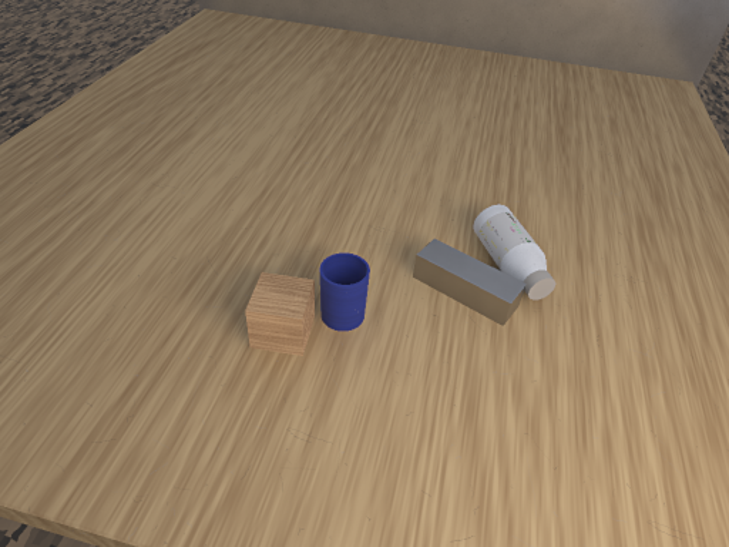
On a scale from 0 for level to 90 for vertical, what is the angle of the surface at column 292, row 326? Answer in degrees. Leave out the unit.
90
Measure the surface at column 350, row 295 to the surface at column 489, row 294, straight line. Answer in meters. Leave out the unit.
0.139
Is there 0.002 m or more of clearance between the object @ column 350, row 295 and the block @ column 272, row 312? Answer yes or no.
yes
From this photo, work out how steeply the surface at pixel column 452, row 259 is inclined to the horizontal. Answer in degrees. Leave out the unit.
0
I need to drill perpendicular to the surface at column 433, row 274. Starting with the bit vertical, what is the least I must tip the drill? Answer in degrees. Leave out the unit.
90
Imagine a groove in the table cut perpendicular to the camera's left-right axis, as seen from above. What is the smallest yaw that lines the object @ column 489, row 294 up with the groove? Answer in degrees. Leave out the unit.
56
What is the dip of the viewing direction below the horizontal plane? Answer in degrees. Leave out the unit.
43
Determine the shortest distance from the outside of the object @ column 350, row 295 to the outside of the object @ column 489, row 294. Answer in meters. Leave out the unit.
0.071
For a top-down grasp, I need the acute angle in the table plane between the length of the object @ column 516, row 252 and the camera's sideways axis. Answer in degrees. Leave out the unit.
74
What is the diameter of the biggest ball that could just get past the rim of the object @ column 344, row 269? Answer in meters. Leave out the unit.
0.041
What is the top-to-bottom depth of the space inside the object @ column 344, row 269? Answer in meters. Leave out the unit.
0.053
